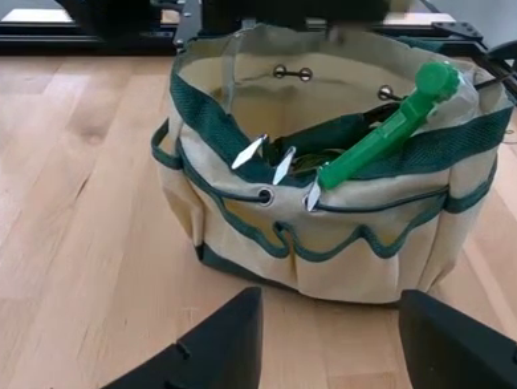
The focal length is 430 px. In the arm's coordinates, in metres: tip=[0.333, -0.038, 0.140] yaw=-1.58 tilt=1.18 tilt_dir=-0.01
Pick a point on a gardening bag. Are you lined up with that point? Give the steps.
Gardening bag: at (332, 198)
Where the gripper would land if lowered straight down: below the picture
Offset right in the picture ~ 0.007 m
Offset up in the picture ~ 0.102 m
Picture right, in the arm's axes = (cos(yaw), sin(yaw)) = (cos(-1.58), sin(-1.58)) = (-0.009, -1.000)
Picture up, in the arm's axes = (-sin(yaw), cos(yaw)) = (1.000, -0.009)
Move = offset right * picture right + offset up * picture up = 0.007 * (-0.009, -1.000) + 0.102 * (1.000, -0.009) = (0.102, -0.008) m
Target = tip + move = (0.333, -0.038) + (0.102, -0.008) = (0.435, -0.046) m
Distance to move = sqrt(0.102**2 + (-0.008)**2) = 0.102 m
Lined up (within 0.02 m)? 0.102 >= 0.02, so no
